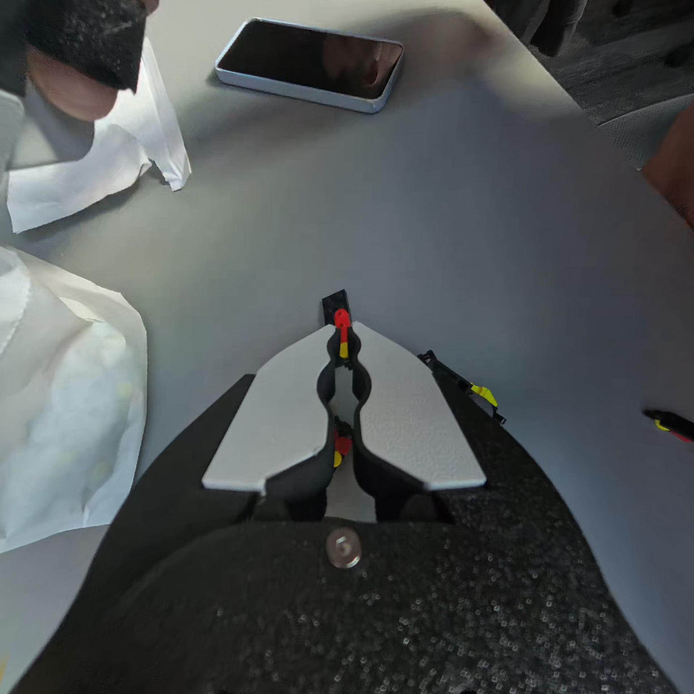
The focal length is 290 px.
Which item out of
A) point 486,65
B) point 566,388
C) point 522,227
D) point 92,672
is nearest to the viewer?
point 92,672

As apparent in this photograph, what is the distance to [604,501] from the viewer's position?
0.144 m

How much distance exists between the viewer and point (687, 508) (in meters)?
0.140

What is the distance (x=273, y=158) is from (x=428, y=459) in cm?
24.4

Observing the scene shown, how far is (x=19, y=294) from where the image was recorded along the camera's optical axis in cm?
10.5

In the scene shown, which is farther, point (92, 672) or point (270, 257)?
point (270, 257)

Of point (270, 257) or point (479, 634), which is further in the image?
point (270, 257)

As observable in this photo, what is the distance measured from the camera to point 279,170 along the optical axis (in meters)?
0.220

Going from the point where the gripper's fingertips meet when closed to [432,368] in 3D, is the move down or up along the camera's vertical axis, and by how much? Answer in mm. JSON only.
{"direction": "down", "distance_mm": 20}

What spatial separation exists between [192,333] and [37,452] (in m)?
0.088

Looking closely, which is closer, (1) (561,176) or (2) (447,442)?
(2) (447,442)

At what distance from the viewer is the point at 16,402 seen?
108 millimetres

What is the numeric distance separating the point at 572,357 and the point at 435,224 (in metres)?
0.117

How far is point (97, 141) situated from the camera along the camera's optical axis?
210 mm

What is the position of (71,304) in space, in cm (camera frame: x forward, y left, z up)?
(13.6, 12.9, 2.0)

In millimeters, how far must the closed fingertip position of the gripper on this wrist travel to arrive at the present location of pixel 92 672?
122

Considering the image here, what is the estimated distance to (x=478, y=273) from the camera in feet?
0.610

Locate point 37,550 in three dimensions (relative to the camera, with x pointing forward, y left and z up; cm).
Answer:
(14.9, 15.9, -10.4)

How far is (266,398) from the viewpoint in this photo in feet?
0.283

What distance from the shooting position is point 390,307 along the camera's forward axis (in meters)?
0.182

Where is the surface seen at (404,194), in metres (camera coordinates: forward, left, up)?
(0.207, -0.041, 0.109)

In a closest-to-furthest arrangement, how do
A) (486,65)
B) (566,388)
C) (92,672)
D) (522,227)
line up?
(92,672)
(566,388)
(522,227)
(486,65)

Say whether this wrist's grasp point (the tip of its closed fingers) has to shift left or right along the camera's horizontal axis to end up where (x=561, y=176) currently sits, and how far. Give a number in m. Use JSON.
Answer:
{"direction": "right", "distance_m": 0.152}

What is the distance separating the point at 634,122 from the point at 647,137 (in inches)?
1.05

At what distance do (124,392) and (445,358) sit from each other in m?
0.174

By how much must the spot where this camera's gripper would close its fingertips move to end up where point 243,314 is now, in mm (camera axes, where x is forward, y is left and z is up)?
(41, 66, 12)

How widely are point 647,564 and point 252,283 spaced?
0.829ft
